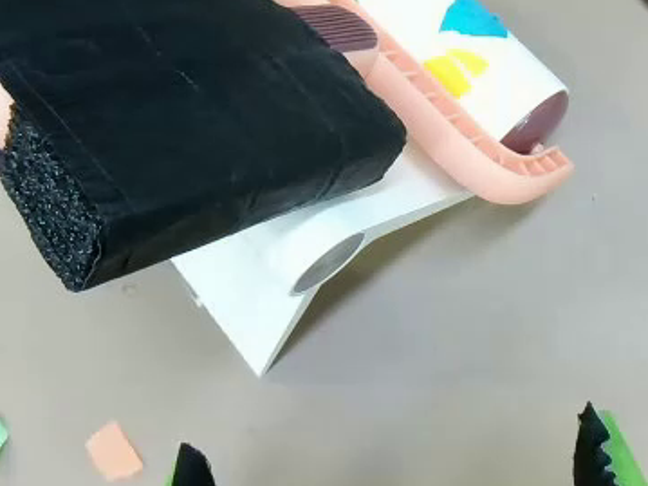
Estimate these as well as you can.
Question: Could you estimate how much farther pixel (453, 365) is from the camera than pixel (233, 196)?
(1) 0.038 metres
(2) 0.078 metres
(3) 0.054 metres
(4) 0.112 metres
Answer: 4

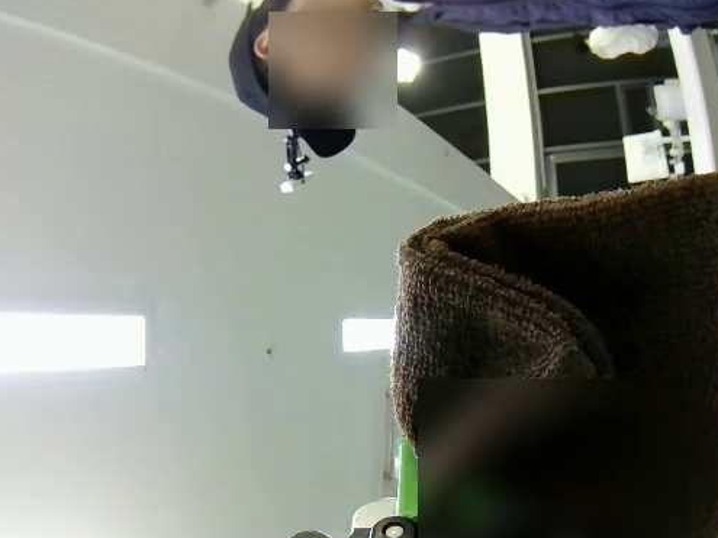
Question: Could you estimate how much farther pixel (298, 492) is from the camera than pixel (209, 487)?
(1) 0.426 metres
(2) 0.842 metres
(3) 0.216 metres
(4) 1.662 metres
Answer: 1

